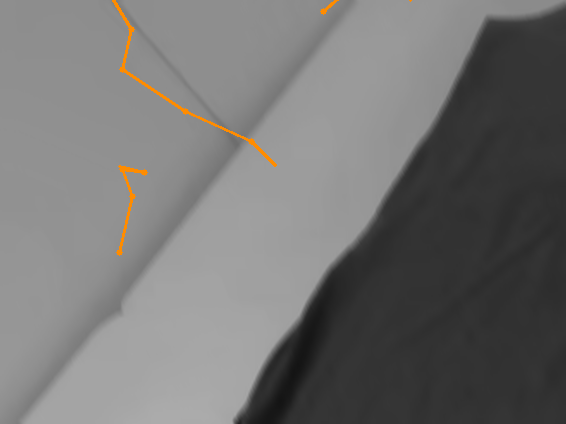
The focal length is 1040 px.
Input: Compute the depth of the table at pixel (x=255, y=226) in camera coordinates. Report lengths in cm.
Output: 83.3 centimetres
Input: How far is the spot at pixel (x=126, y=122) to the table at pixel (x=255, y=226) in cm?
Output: 19.9 centimetres
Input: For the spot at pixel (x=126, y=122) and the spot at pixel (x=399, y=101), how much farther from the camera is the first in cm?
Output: 13.8 centimetres
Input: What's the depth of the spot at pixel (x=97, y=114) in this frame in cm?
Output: 94.0 centimetres
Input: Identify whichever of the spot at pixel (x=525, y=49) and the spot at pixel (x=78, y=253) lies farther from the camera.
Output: The spot at pixel (x=78, y=253)
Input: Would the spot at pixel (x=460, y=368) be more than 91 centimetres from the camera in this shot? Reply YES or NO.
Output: NO
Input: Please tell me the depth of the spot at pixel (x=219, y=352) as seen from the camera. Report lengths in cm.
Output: 70.4 centimetres
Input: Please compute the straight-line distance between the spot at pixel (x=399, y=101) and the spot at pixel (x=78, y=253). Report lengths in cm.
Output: 31.8 centimetres
